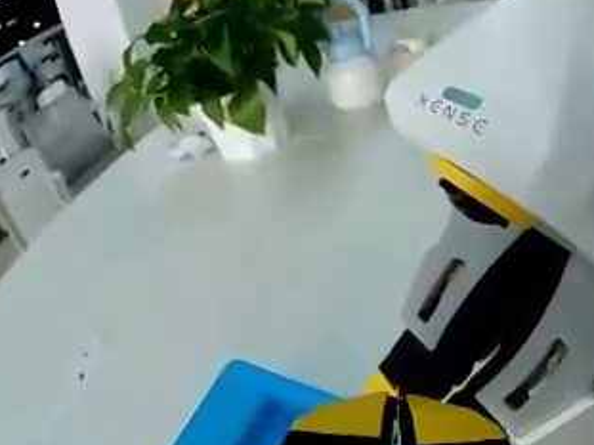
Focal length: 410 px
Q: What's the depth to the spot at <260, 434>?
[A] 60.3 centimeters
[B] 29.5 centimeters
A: [B] 29.5 centimeters
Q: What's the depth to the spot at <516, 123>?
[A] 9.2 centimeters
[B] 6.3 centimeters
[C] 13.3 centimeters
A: [B] 6.3 centimeters
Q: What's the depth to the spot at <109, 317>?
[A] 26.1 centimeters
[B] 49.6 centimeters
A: [B] 49.6 centimeters
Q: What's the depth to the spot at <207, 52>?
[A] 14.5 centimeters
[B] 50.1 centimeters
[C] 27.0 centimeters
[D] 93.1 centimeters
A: [B] 50.1 centimeters
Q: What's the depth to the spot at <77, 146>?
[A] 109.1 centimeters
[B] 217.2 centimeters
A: [B] 217.2 centimeters
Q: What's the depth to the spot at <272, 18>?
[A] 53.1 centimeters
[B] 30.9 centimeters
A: [A] 53.1 centimeters
